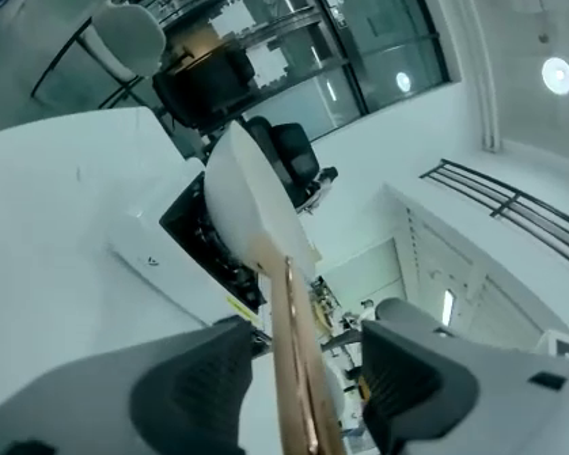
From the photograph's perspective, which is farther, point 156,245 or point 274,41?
point 274,41

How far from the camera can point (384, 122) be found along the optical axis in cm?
265.6

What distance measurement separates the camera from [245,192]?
0.759 feet

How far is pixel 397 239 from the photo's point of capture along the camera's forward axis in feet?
12.11

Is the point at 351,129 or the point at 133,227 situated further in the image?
the point at 351,129

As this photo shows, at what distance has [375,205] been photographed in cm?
330.7

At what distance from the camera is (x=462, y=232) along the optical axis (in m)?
1.74

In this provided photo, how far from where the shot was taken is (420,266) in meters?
3.79

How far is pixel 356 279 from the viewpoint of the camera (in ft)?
13.70

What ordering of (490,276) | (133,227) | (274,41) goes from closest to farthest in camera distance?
(133,227)
(490,276)
(274,41)

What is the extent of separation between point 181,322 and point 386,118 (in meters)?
3.39

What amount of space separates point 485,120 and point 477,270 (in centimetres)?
280.7

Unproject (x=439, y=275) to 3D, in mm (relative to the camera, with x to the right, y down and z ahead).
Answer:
(2447, 787, 2683)

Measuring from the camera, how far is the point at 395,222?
349.4 cm

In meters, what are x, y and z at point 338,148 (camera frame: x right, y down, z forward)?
(0.785, -1.172, 2.830)

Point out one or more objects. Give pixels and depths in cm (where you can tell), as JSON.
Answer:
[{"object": "stove", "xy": [190, 231], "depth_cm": 28.4}, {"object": "handle", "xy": [295, 349]}, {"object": "pan", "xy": [236, 193], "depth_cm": 23.7}]

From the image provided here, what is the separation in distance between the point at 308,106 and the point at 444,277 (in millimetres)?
3578

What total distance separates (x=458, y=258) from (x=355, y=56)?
328.7cm
